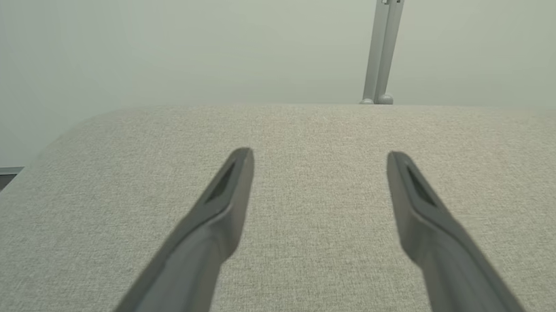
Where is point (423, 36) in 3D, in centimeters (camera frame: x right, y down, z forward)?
(33.5, -27.6, 72.6)

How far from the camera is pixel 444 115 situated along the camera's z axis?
455mm

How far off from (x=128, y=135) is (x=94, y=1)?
39.3 centimetres

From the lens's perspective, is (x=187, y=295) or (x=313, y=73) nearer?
(x=187, y=295)

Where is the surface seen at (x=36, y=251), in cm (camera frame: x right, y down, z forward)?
(-19.4, 7.7, 27.8)

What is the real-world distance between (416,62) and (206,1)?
0.490m

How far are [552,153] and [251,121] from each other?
0.375m

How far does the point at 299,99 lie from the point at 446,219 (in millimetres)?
723

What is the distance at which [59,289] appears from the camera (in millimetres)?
248

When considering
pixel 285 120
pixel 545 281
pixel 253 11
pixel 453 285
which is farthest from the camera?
pixel 253 11

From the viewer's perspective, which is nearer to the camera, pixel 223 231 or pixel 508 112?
pixel 223 231

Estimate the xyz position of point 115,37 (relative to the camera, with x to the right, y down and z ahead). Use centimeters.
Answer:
(-32.9, -24.2, 68.4)

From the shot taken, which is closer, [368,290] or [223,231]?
[223,231]

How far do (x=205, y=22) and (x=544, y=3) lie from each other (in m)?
0.773

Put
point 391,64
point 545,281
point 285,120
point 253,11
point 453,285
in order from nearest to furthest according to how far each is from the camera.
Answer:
point 453,285 < point 545,281 < point 285,120 < point 253,11 < point 391,64

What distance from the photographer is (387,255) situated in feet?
0.850

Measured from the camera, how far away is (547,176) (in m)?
0.330

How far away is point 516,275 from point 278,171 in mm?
224

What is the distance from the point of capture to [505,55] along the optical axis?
76.1 centimetres

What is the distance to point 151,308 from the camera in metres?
0.064

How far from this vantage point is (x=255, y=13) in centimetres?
67.4

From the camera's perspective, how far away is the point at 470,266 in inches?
2.62

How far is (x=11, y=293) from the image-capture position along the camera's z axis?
24.8cm
